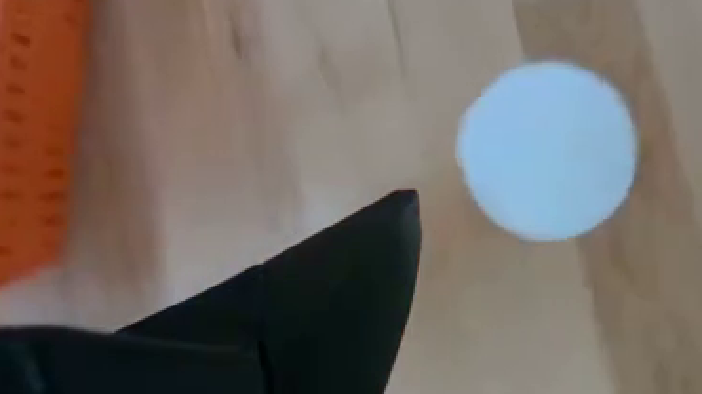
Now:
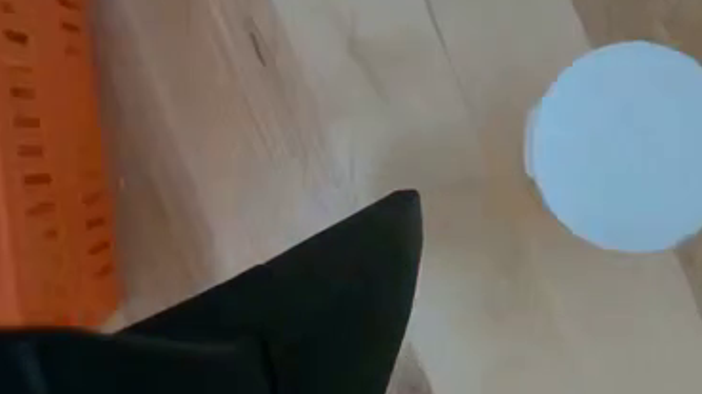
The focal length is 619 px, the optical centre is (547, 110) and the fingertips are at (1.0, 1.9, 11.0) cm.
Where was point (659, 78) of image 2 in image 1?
[576, 95]
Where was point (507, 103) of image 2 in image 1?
[451, 118]
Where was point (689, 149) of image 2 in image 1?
[594, 155]
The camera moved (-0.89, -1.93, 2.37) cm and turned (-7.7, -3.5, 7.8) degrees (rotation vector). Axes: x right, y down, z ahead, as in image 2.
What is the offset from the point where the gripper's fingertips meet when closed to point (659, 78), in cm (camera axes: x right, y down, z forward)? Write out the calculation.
Match in image 1: (576, 95)
Lens distortion: small
With the camera's turn undone = (576, 95) rotated by (7.7, 3.5, -7.8) degrees = (607, 4)
Parallax in y = 4 - 78 = -74 px
Pixels from centre = 4 - 110 = -106 px
Depth = (focal length * move down - pixels from centre * move ahead) / parallax = (619 * (-1.93) - (-106) * 2.37) / (-74) = (-1194.67 - (-251.22)) / (-74) = -943.45 / (-74) = 12.7 cm
Right of the camera = (x - centre x) * depth / focal length = (659 - 547) * 12.7 / 619 = 2.3 cm
Down from the camera = (y - centre y) * depth / focal length = (78 - 110) * 12.7 / 619 = -0.7 cm
Offset = (right, down, depth) - fingertips = (2.3, -0.7, 12.7) - (1.0, 1.9, 11.0) = (1.3, -2.6, 1.7) cm
If I closed now, would that point be between the fingertips? no
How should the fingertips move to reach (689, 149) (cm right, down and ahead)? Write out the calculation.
Match in image 1: (594, 155)
Lens distortion: small
With the camera's turn undone = (594, 155) rotated by (7.7, 3.5, -7.8) degrees = (632, 63)
Parallax in y = 63 - 149 = -86 px
Pixels from centre = 63 - 110 = -47 px
Depth = (focal length * move down - pixels from centre * move ahead) / parallax = (619 * (-1.93) - (-47) * 2.37) / (-86) = (-1194.67 - (-111.39)) / (-86) = -1083.28 / (-86) = 12.6 cm
Right of the camera = (x - centre x) * depth / focal length = (689 - 547) * 12.6 / 619 = 2.9 cm
Down from the camera = (y - centre y) * depth / focal length = (149 - 110) * 12.6 / 619 = 0.8 cm
Offset = (right, down, depth) - fingertips = (2.9, 0.8, 12.6) - (1.0, 1.9, 11.0) = (1.9, -1.1, 1.6) cm
If I closed now, would that point be between the fingertips? no
